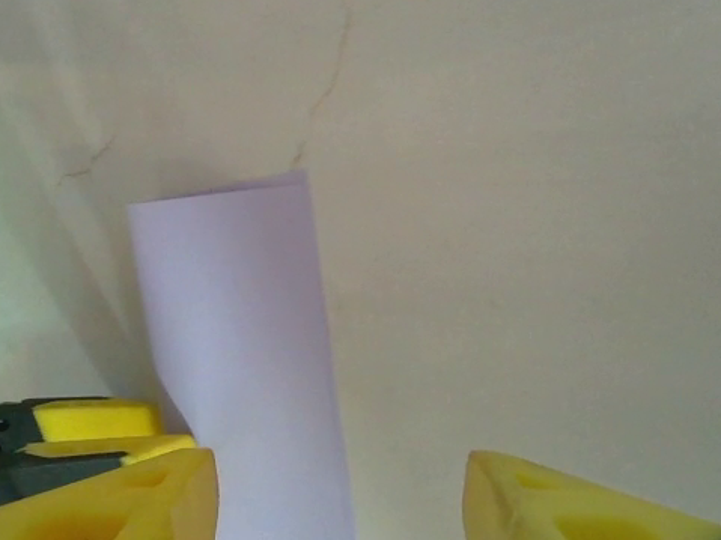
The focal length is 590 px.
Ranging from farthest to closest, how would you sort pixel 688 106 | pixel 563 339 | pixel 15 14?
pixel 15 14 → pixel 563 339 → pixel 688 106

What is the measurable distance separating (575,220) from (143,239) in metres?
0.195

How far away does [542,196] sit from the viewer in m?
0.144

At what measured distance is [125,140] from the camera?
261 millimetres

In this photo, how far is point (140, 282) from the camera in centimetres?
27.4

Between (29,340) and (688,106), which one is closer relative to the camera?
(688,106)

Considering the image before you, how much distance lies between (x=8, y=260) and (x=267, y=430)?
0.262 meters

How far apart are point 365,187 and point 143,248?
135 mm

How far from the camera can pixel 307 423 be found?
21.4 centimetres

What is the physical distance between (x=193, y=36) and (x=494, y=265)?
0.145m

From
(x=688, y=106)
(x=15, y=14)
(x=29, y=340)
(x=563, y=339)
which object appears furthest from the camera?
(x=29, y=340)

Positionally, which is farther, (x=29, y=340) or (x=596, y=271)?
(x=29, y=340)

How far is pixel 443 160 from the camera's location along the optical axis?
0.160 meters

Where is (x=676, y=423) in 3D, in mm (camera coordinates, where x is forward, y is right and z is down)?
(134, 70, 34)

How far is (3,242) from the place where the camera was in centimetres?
38.4

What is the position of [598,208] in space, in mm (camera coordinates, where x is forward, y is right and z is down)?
(137, 54, -14)

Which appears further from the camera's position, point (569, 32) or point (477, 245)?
point (477, 245)

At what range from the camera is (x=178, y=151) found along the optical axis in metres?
0.237

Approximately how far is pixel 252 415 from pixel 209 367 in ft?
0.098

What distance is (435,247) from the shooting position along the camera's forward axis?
0.167 m

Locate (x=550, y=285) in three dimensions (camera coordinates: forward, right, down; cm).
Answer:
(14.7, 4.6, 0.4)

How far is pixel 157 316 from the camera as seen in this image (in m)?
0.269

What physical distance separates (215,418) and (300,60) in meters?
0.152
